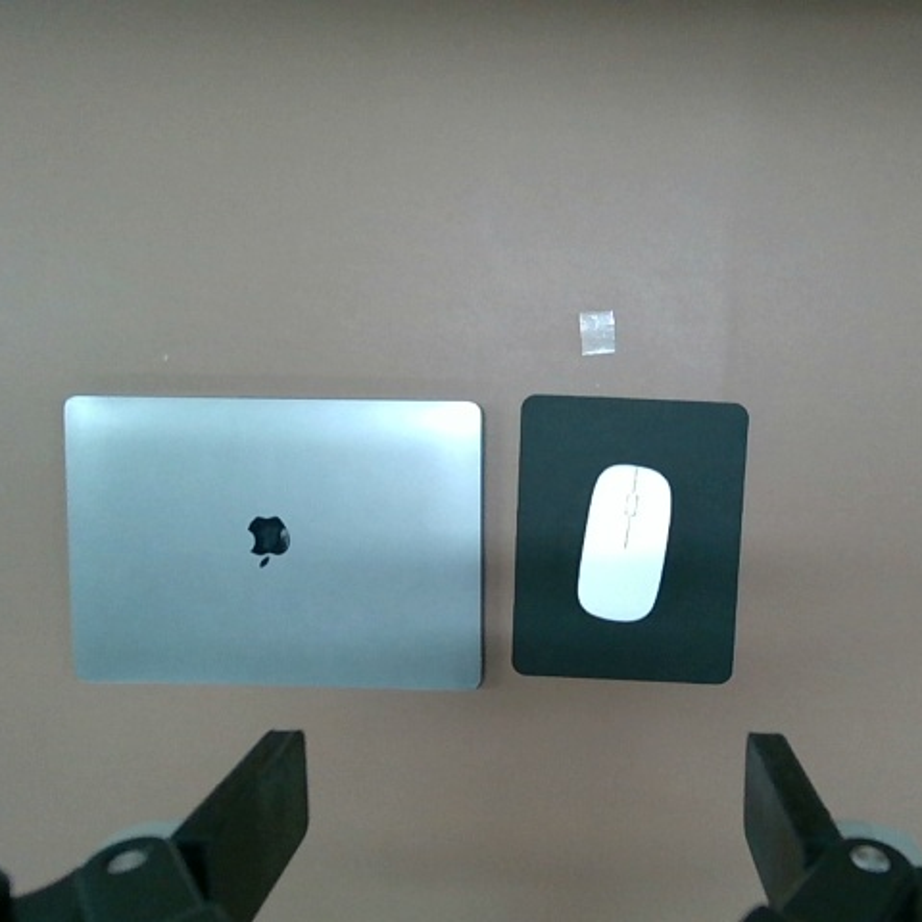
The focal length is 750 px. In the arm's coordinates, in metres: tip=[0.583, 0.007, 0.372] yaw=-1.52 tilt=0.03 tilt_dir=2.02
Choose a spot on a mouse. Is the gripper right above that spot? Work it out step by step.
Mouse: at (630, 500)
Going straight down, the gripper lands at: (577, 502)
Gap right in the picture ≈ 0.038 m
Gap up in the picture ≈ 0.001 m
Picture right, in the arm's axes = (cos(yaw), sin(yaw)) = (cos(-1.52), sin(-1.52)) = (0.051, -0.999)
Picture up, in the arm's axes = (-sin(yaw), cos(yaw)) = (0.999, 0.051)
Move = gap right · picture right + gap up · picture up = 0.038 · (0.051, -0.999) + 0.001 · (0.999, 0.051) = (0.003, -0.038) m
New position = tip + move = (0.583, 0.007) + (0.003, -0.038) = (0.586, -0.031) m
Distance to move = √(0.003² + (-0.038)²) = 0.038 m
Lined up (within 0.02 m)? 0.038 ≥ 0.02, so no
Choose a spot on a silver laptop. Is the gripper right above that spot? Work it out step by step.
Silver laptop: at (264, 542)
Going straight down, the gripper lands at: (577, 502)
Gap right in the picture ≈ -0.229 m
Gap up in the picture ≈ -0.025 m
Picture right, in the arm's axes = (cos(yaw), sin(yaw)) = (cos(-1.52), sin(-1.52)) = (0.051, -0.999)
Picture up, in the arm's axes = (-sin(yaw), cos(yaw)) = (0.999, 0.051)
Move = gap right · picture right + gap up · picture up = -0.229 · (0.051, -0.999) + (-0.025) · (0.999, 0.051) = (-0.037, 0.227) m
New position = tip + move = (0.583, 0.007) + (-0.037, 0.227) = (0.546, 0.234) m
Distance to move = √((-0.037)² + 0.227²) = 0.230 m
Lined up (within 0.02 m)? 0.230 ≥ 0.02, so no
